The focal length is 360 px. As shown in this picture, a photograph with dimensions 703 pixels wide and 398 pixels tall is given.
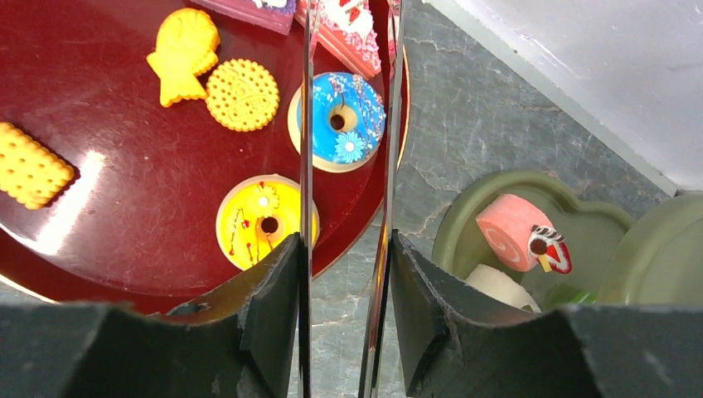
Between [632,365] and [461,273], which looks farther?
[461,273]

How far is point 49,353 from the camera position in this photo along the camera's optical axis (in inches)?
1.24

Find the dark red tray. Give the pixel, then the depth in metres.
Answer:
(124, 249), 0.235 metres

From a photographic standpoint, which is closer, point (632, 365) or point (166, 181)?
point (632, 365)

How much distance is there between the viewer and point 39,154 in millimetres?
211

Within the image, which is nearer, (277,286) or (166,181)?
(277,286)

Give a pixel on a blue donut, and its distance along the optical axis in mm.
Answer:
[356, 125], 242 mm

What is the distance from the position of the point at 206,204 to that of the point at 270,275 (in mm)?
171

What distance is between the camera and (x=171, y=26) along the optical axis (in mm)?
218

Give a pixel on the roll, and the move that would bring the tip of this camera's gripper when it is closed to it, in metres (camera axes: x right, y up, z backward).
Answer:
[513,229], offset (0.130, -0.006, -0.130)

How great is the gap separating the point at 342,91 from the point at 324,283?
0.145 meters

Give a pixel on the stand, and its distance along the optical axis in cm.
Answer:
[452, 220], 29.9 cm

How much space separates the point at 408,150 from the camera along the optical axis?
0.964ft

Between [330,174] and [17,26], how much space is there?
20.8 cm

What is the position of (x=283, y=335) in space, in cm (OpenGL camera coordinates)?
(-1.8, -3.6, -9.6)

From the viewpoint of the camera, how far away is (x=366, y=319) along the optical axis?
0.964 feet

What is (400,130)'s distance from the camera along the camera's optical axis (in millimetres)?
262

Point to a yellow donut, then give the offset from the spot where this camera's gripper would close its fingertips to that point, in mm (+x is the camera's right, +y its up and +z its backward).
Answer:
(249, 224), offset (-62, 1, -79)

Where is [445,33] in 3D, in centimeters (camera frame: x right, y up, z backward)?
(8.0, 13.8, -29.6)

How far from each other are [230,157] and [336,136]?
7.6cm

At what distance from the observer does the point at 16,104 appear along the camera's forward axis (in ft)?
0.698

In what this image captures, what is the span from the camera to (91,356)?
31 mm
